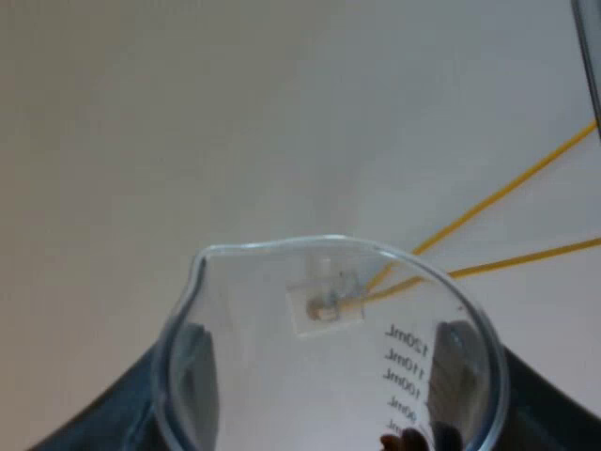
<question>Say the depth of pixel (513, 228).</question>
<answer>85.8 cm</answer>
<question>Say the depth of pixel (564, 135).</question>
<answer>84.9 cm</answer>
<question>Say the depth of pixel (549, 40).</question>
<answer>82.7 cm</answer>
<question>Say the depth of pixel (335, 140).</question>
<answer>77.5 cm</answer>
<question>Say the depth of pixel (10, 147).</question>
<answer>67.1 cm</answer>
